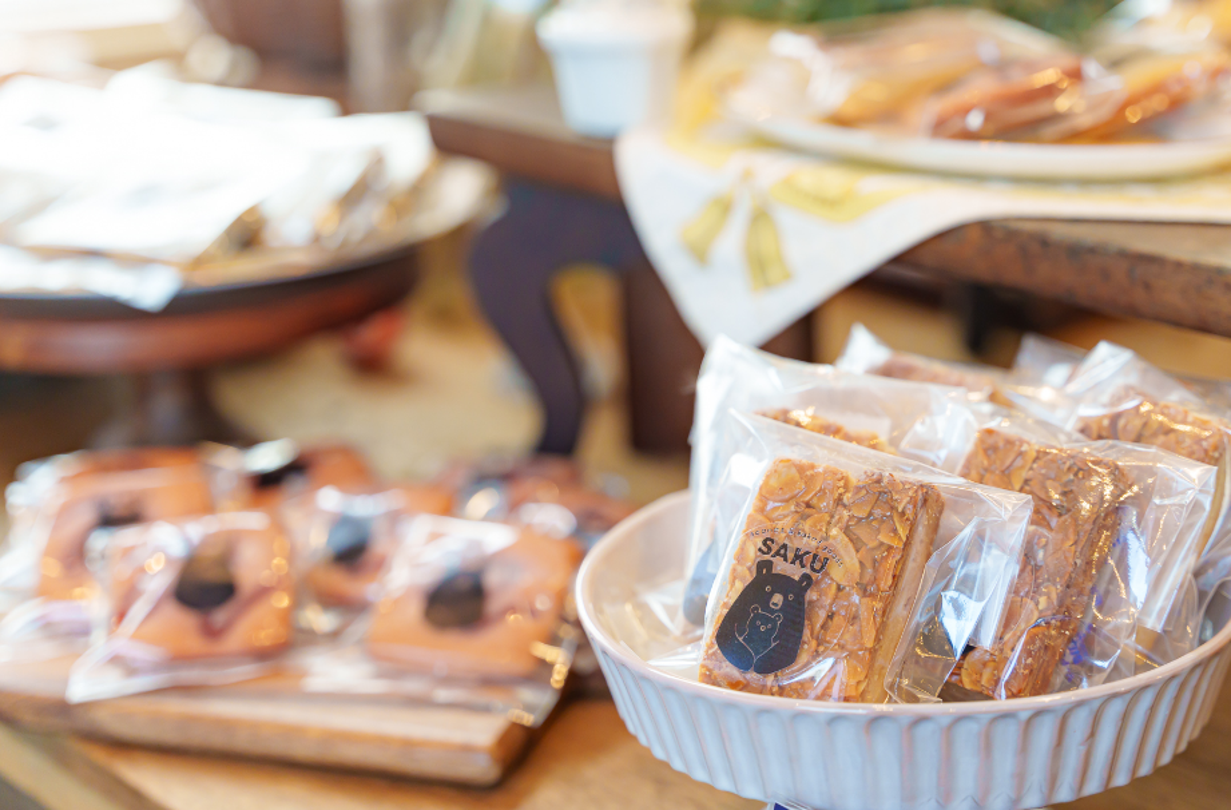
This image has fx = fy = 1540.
Measure how much further back the spot at (1040, 128) is relative to the baked good in bag at (1044, 559). (in inches) Answer: 6.8 inches
Measure how much further back the spot at (1032, 246) is relative to the packaged pastry on plate at (852, 571). (in inches) Answer: 5.0 inches
Measure how much further back the spot at (832, 234) is relative to the spot at (620, 548). (in inches) Answer: 4.1 inches
Distance from the packaged pastry on plate at (852, 571) to the baked good in bag at (1044, 559) in inches? Answer: 2.3 inches
What's the spatial distance between the spot at (620, 548) and the spot at (1032, 246) in inches? Answer: 7.3 inches
